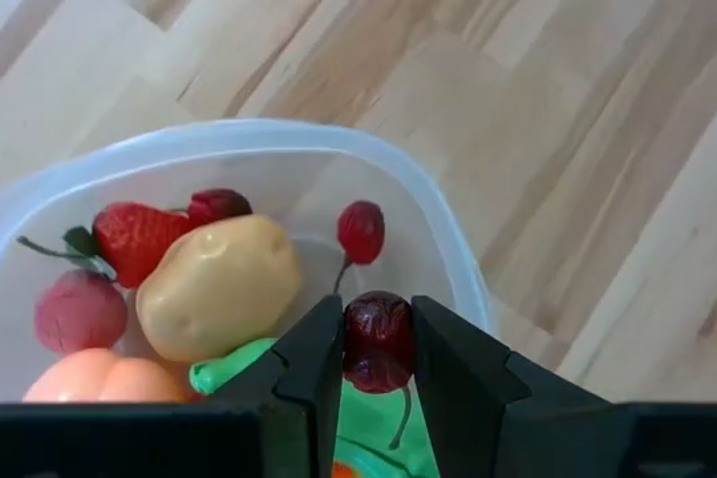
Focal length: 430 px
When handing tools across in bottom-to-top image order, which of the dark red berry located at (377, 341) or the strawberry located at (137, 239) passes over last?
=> the strawberry
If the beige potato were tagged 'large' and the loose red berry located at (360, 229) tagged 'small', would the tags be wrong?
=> no
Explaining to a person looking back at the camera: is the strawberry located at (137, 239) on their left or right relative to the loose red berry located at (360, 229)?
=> right
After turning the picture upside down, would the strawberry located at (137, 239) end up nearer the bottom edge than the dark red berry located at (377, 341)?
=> yes
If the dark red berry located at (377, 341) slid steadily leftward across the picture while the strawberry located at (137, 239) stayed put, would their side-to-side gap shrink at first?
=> yes
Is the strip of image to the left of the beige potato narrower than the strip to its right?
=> yes
